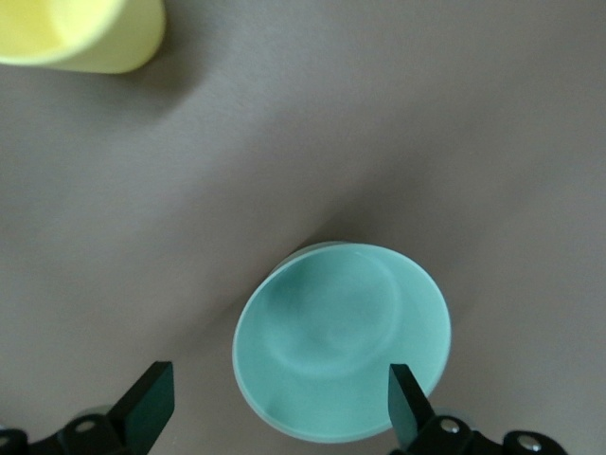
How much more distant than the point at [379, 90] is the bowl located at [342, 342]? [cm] About 3.8 centimeters
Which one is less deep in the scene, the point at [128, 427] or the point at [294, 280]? The point at [128, 427]
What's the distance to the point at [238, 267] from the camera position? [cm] About 22.3 centimeters
